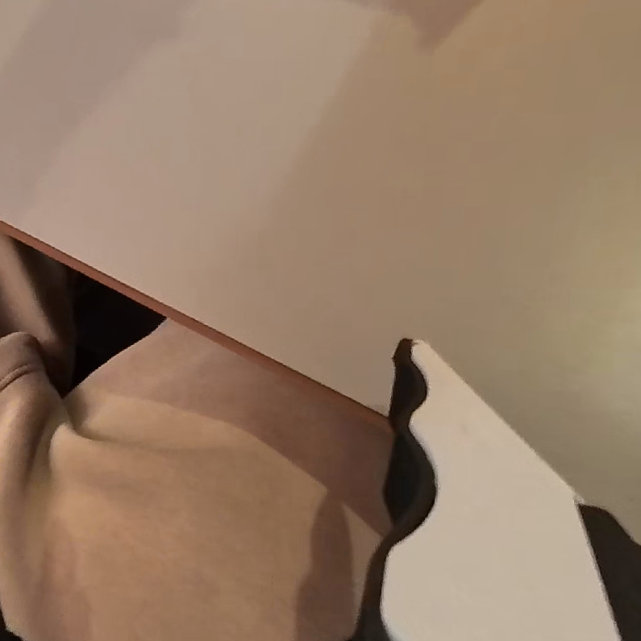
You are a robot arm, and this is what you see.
How far is the point at 367,259 from me, looking through this camera, in inches?

~7.8 in

What's the camera depth reading for the point at 103,325, in inches?

~14.8 in

How far is the point at 96,72 from where the picture was taken, in inches?

~9.4 in

